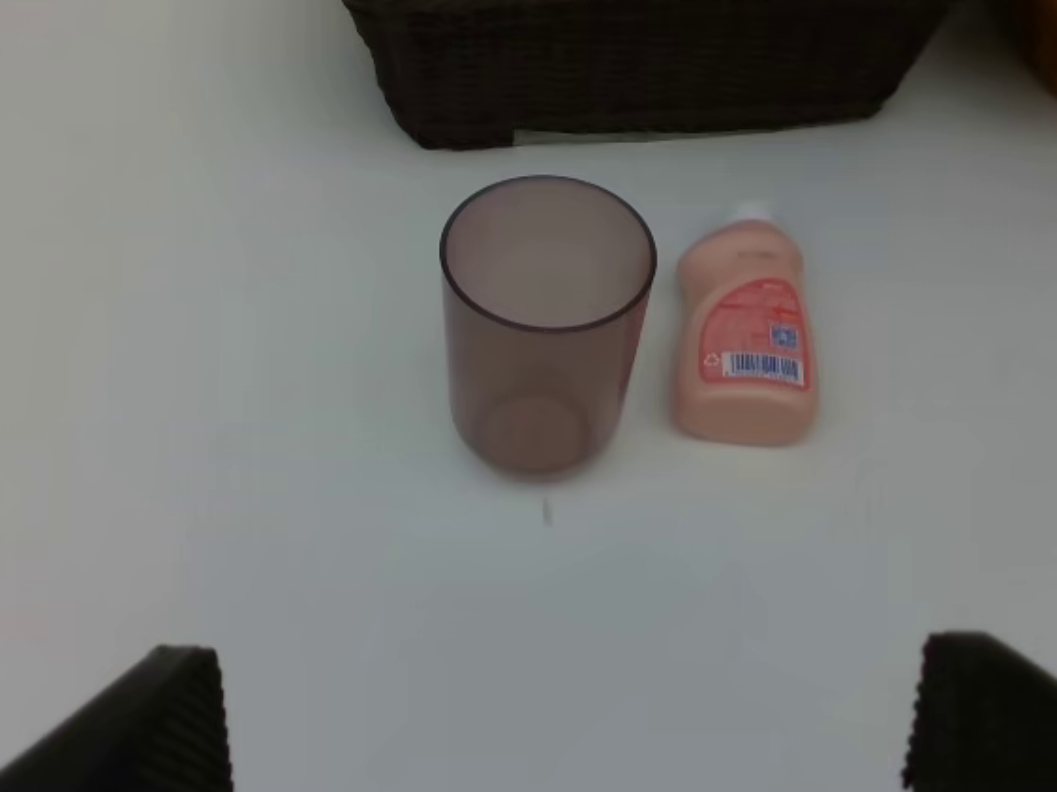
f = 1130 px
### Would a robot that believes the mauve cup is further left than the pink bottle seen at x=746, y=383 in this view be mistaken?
no

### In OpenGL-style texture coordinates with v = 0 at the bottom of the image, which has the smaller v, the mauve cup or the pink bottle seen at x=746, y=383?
the pink bottle

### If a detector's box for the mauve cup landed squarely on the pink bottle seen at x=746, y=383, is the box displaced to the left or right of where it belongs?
right

